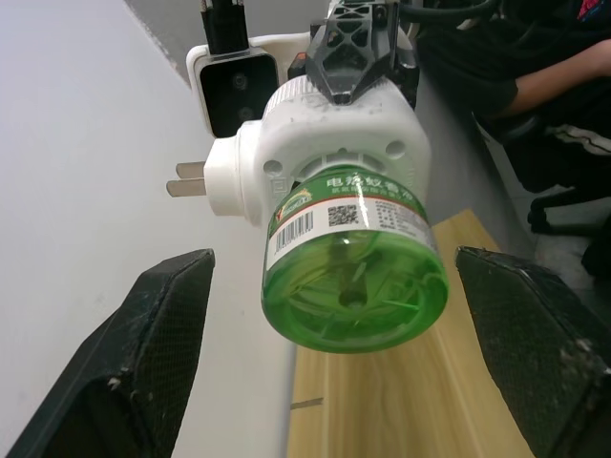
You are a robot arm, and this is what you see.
Operator: Report the depth value at the spot at (254, 158).
1. 12cm
2. 6cm
3. 4cm
Robot: 1
Operator: Report the depth value at the spot at (279, 211).
1. 4cm
2. 16cm
3. 10cm
4. 6cm
Robot: 3
Operator: Report the depth value at the spot at (260, 131).
1. 50cm
2. 101cm
3. 24cm
4. 12cm
Robot: 4
Operator: Report the depth value at the spot at (350, 97).
1. 6cm
2. 4cm
3. 8cm
4. 11cm
Robot: 4
